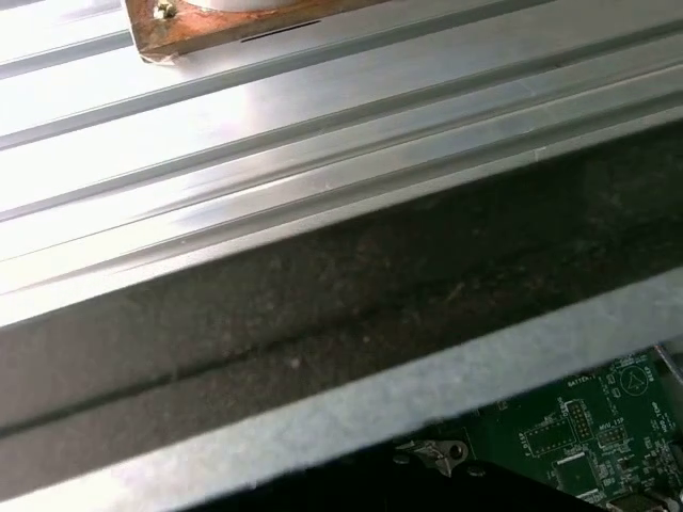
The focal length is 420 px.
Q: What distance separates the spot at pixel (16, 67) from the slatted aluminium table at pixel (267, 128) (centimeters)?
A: Around 13.7 centimeters
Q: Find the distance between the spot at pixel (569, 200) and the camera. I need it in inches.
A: Around 1.4 inches
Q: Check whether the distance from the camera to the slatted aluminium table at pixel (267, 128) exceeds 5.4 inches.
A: Yes
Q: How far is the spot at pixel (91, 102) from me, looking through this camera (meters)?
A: Around 0.217 meters
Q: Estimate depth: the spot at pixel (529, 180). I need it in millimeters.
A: Around 37 millimeters
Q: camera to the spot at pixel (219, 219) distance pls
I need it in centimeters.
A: Around 21.1 centimeters
